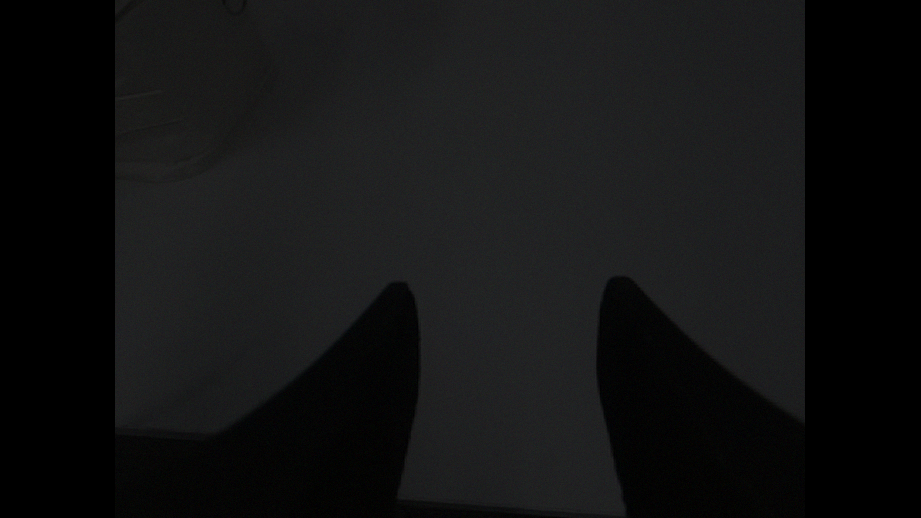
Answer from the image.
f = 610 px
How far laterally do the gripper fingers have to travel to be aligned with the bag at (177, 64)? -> Left by 8.2 inches.
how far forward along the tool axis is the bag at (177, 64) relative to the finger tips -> 11.9 inches.
